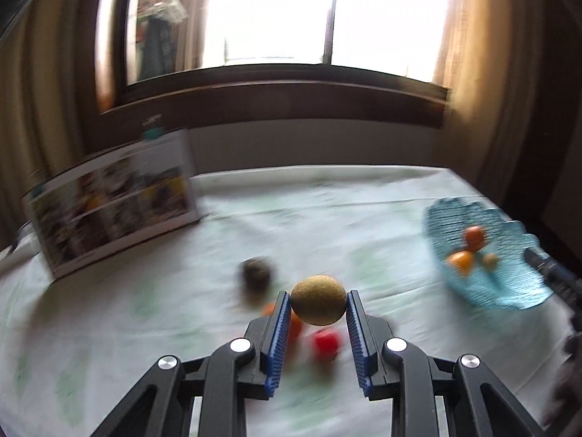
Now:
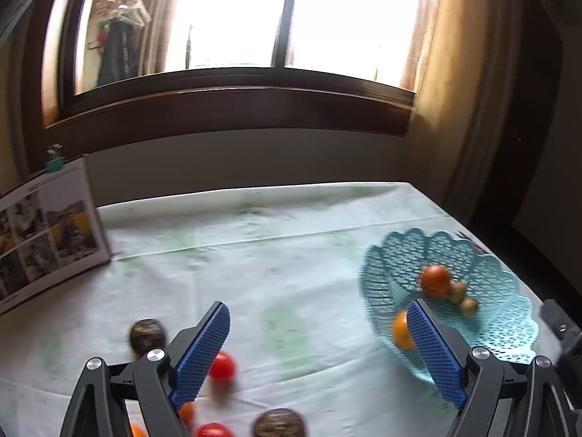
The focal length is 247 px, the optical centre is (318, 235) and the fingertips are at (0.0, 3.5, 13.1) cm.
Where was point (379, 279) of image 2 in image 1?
[434, 232]
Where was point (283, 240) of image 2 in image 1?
[354, 206]
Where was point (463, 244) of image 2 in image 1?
[493, 212]
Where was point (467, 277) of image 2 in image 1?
[498, 239]
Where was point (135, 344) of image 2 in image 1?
[249, 275]
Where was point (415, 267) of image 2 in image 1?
[459, 227]
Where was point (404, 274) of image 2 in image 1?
[451, 232]
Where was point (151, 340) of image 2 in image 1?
[263, 272]
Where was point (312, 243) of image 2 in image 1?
[378, 209]
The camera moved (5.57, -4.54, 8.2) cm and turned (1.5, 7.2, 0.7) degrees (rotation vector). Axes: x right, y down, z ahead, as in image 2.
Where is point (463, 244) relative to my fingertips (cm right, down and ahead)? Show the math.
Match in image 1: (493, 212)
Lens distortion: too large to triangulate
Depth by eye ≈ 29.0 cm
Right of the camera ≈ 19.5 cm
Down from the camera ≈ 1.1 cm
From the fingertips = (right, down, depth) − fingertips = (19.5, 1.1, 29.0) − (0.0, 3.5, 13.1) = (19.5, -2.4, 15.9) cm
Between the fingers? no
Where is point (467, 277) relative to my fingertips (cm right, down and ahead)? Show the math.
Match in image 1: (498, 239)
Lens distortion: too large to triangulate
Depth by eye ≈ 28.1 cm
Right of the camera ≈ 19.8 cm
Down from the camera ≈ 5.5 cm
From the fingertips = (right, down, depth) − fingertips = (19.8, 5.5, 28.1) − (0.0, 3.5, 13.1) = (19.8, 2.0, 15.0) cm
Between the fingers? no
